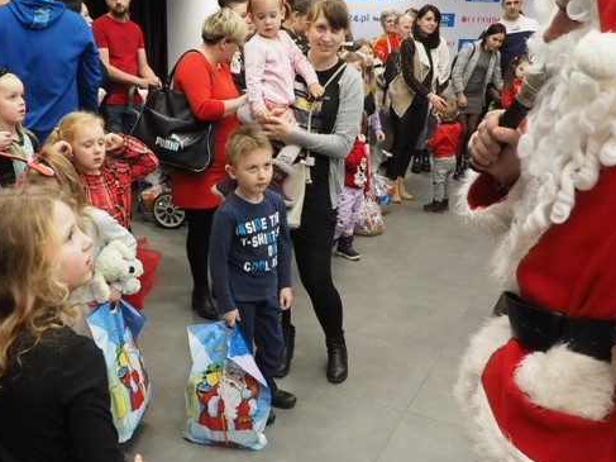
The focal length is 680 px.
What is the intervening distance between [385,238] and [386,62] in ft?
5.73

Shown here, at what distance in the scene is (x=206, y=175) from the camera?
11.2ft

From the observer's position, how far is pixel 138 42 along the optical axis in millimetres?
5880

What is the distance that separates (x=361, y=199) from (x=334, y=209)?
1.73m

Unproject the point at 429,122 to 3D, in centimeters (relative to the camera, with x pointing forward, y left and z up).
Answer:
(644, -112, 101)

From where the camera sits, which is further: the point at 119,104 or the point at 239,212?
the point at 119,104

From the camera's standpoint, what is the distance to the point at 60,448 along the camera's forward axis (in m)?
1.26

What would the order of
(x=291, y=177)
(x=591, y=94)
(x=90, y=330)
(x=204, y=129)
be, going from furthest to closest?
(x=204, y=129) → (x=291, y=177) → (x=90, y=330) → (x=591, y=94)

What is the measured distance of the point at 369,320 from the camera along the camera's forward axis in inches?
147

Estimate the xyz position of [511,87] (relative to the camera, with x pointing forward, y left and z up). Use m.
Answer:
(5.29, -1.53, 1.08)

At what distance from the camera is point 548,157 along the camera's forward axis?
3.92ft

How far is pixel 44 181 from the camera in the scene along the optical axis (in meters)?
2.34

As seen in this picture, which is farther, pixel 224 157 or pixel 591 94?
pixel 224 157

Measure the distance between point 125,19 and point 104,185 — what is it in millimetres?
3629

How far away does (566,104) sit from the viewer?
116 centimetres

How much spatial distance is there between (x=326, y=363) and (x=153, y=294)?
1.21 meters

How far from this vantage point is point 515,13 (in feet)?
22.3

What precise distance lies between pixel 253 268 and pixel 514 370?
1.49 m

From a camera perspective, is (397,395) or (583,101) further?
(397,395)

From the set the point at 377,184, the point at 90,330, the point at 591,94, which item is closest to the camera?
the point at 591,94

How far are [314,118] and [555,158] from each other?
5.85 ft

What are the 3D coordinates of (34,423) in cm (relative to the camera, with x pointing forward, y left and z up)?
(122, 50, -35)

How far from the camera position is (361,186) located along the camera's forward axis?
450 cm
